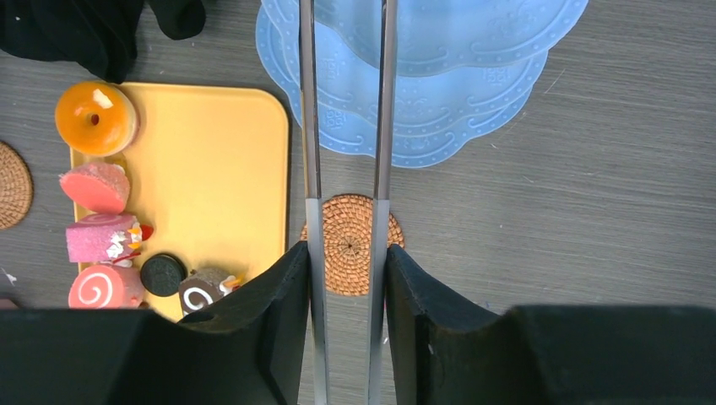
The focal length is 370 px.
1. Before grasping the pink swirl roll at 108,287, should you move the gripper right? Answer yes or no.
no
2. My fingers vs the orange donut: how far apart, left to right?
239 mm left
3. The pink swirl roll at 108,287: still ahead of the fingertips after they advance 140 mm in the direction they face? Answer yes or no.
no
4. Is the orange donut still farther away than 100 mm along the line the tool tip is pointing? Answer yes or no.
yes
